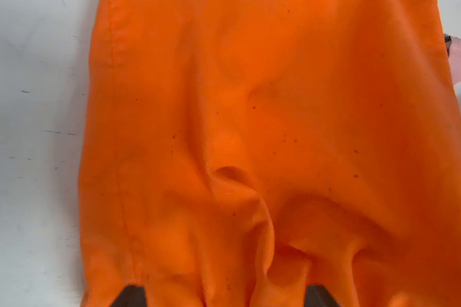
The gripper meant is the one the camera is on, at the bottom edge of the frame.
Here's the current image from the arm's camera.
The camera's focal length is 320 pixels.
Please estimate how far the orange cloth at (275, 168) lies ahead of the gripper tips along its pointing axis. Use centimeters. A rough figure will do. 11
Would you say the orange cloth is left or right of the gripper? right
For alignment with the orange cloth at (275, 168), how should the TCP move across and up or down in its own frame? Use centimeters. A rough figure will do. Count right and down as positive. (3, 3)
